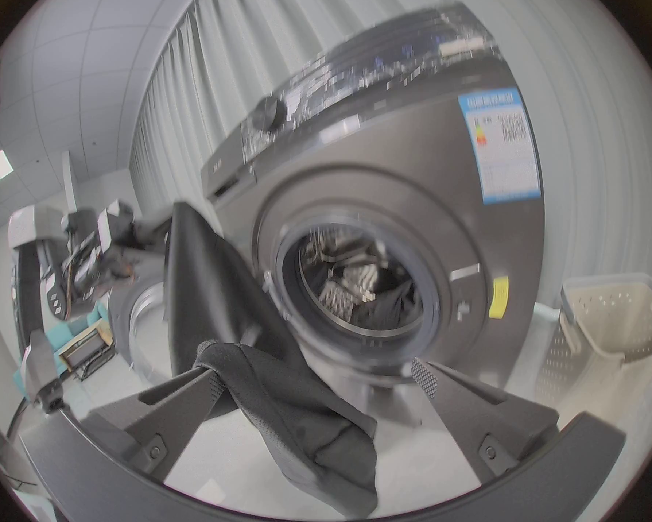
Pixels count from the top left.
* **real distance the point at x=342, y=343 to the point at x=413, y=99:** 18 inches.
* **real distance the point at x=408, y=396 to the point at x=353, y=319:** 10 inches.
* **real distance the point at x=433, y=292 to the point at x=374, y=343:** 9 inches.
* **the point at x=408, y=396-the point at x=353, y=319 closer to camera:** The point at x=408, y=396.
* **depth at the point at x=342, y=343:** 17 inches.
* **the point at x=413, y=99 or the point at x=474, y=320 in front:** The point at x=413, y=99.
* **range to the point at x=433, y=292:** 9 inches.
* **the point at x=374, y=343 observed depth:** 16 inches.
